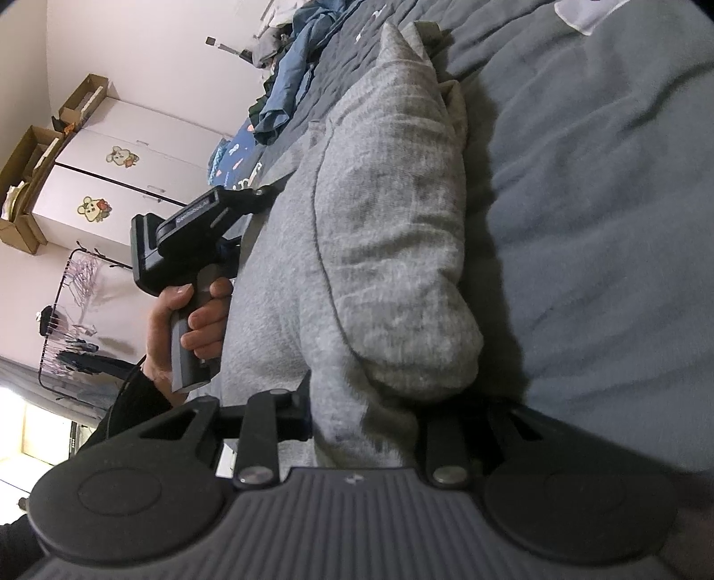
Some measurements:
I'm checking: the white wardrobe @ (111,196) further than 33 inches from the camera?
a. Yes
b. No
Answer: a
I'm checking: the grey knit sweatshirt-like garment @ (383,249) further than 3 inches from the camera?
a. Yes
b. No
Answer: a
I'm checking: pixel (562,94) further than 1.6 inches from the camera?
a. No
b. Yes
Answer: b
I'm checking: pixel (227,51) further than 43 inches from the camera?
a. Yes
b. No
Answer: a
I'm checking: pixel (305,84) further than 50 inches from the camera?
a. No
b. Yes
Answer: a
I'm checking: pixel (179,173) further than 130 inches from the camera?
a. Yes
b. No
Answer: b
